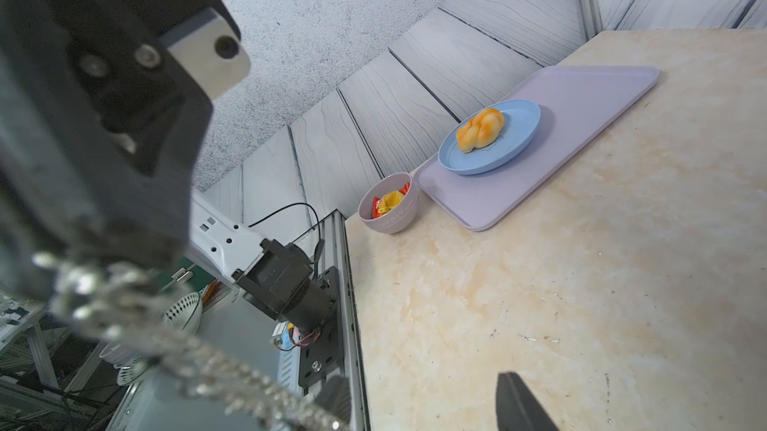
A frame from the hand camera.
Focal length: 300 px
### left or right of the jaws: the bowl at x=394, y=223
To center on the bowl, the arm must translate left.

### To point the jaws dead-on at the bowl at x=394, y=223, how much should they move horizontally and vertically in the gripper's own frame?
In gripper coordinates, pointing the fingers straight at the bowl at x=394, y=223 calls for a shift of 4.8 cm left and 16.5 cm down.

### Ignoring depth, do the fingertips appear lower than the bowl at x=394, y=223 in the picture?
Yes.

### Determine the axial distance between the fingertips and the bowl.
Along the gripper's pointing direction, the bowl lies ahead of the fingertips by 38.0 cm.

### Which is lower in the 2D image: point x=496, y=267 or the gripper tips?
The gripper tips are lower in the 2D image.

